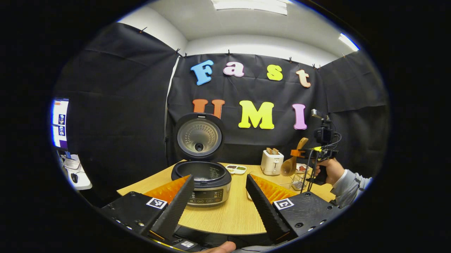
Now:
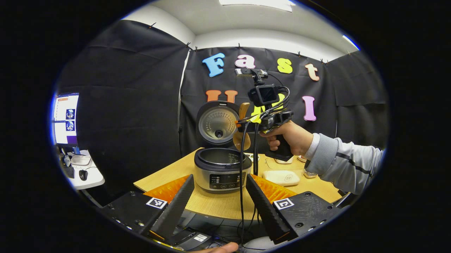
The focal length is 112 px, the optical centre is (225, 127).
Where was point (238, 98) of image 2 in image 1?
[225, 107]
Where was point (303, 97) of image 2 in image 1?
[293, 106]
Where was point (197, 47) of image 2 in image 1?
[186, 54]
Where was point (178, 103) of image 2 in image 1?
[164, 112]
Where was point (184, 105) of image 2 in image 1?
[171, 115]
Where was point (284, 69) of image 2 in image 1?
[273, 76]
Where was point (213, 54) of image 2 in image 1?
[202, 61]
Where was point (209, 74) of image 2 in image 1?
[197, 82]
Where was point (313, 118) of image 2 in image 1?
[304, 126]
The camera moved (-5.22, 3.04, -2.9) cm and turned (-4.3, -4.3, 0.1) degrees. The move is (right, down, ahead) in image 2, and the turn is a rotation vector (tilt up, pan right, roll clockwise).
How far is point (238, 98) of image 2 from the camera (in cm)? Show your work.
Match in image 1: (225, 107)
Lens distortion: too large to triangulate
Estimated depth ≈ 106.6 cm
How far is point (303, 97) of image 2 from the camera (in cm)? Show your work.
Match in image 1: (293, 106)
Lens distortion: too large to triangulate
Estimated depth ≈ 92.3 cm
